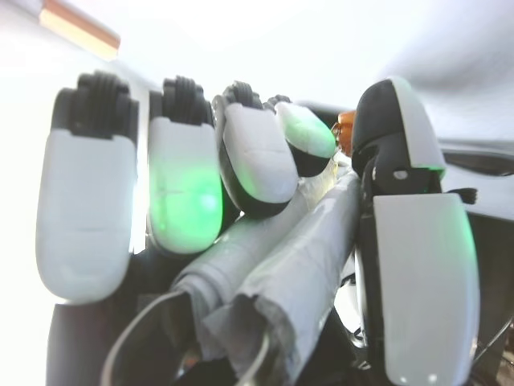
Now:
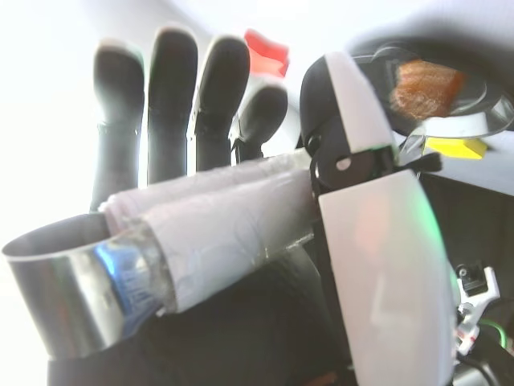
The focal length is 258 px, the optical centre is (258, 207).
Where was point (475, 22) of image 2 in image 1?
[315, 99]
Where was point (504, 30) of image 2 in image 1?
[329, 102]
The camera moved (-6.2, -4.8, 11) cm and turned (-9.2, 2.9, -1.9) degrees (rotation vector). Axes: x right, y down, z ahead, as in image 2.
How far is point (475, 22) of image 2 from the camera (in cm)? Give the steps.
Match in image 1: (315, 99)
Lens distortion: too large to triangulate
Depth ~ 11.8 cm
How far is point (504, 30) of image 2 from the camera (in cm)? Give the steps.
Match in image 1: (329, 102)
Lens distortion: too large to triangulate
Depth ~ 11.5 cm
